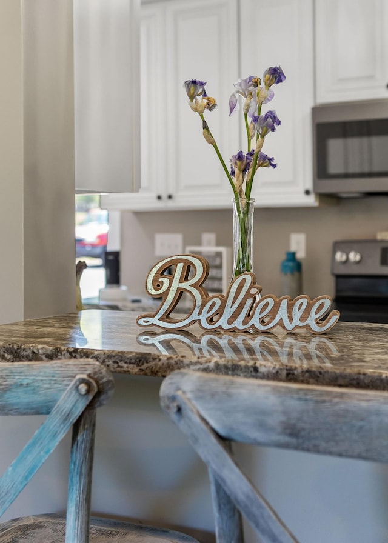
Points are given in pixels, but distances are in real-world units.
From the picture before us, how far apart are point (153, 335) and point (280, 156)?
1.96 meters

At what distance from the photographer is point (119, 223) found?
3.57 meters

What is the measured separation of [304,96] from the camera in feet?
9.10

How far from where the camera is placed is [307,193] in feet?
9.16

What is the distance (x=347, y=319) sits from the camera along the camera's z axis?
8.39 ft

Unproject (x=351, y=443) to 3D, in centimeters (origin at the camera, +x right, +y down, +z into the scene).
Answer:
(13, 15, 53)

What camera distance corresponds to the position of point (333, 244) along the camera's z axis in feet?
9.34

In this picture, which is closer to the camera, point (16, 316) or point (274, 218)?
point (16, 316)

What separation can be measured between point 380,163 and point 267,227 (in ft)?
2.55

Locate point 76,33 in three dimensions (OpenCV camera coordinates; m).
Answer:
(-0.27, -0.54, 1.42)

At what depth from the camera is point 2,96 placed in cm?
124

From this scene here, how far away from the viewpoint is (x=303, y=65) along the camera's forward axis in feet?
9.07

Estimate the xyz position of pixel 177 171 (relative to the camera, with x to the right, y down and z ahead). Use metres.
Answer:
(-0.08, -0.49, 3.07)

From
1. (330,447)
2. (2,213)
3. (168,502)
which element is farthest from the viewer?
(2,213)

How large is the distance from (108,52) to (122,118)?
0.16m

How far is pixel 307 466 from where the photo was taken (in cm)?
92

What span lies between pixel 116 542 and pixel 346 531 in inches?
13.3

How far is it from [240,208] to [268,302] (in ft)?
0.64

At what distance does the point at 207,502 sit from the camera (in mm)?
1020

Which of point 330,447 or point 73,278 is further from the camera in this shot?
point 73,278

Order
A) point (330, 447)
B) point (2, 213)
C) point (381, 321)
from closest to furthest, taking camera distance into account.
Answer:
1. point (330, 447)
2. point (2, 213)
3. point (381, 321)

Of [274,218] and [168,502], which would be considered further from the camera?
[274,218]

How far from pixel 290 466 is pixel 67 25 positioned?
1.03 metres
